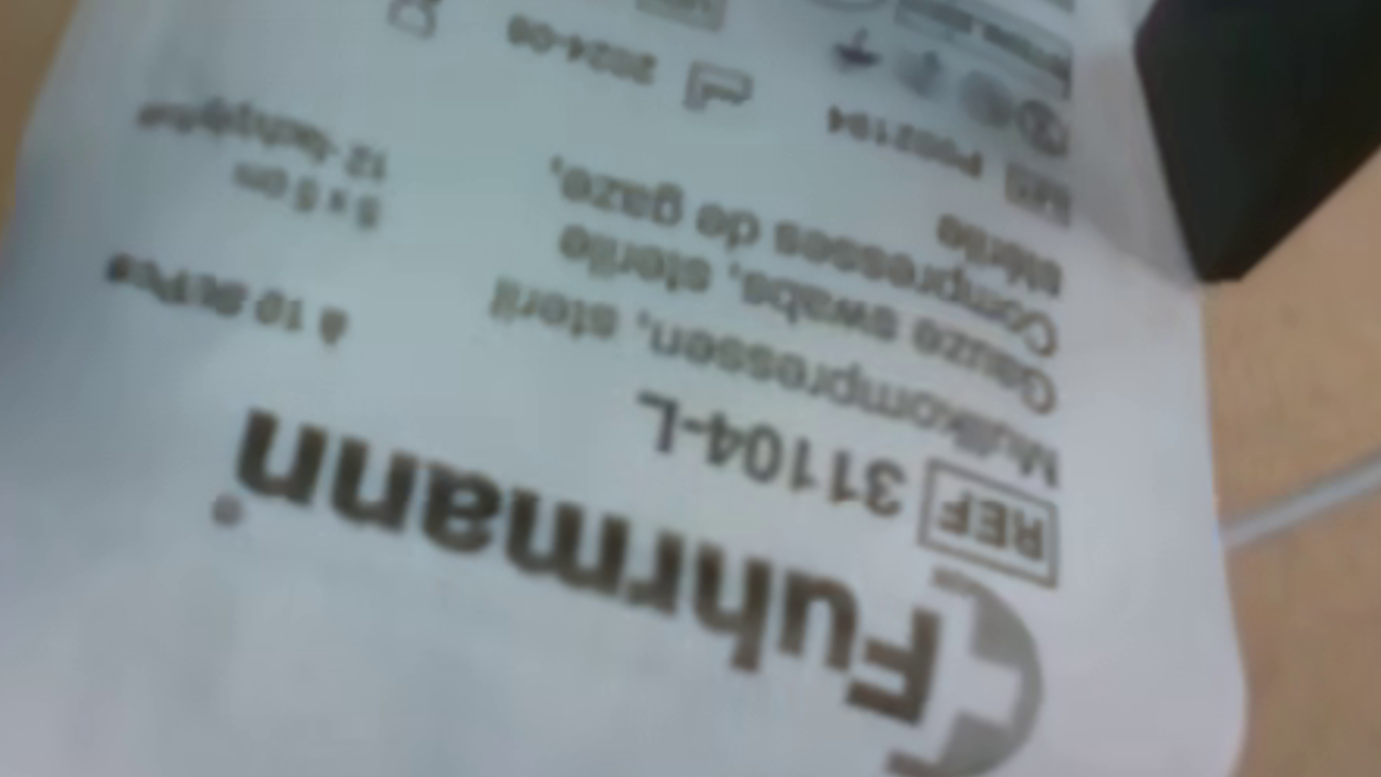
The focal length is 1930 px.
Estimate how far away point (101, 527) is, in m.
0.09
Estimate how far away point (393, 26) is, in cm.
10.8
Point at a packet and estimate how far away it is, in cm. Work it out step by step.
Position in the image: (577, 346)
Endpoints: (23, 148), (1206, 439)
Apparent size = √((1206 - 23)² + (439 - 148)²) = 1218 px
True size ≈ 6.7 cm
Depth = focal length · true size / apparent size = 1930 · 6.7 / 1218 = 10.6 cm
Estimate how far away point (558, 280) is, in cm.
10.0
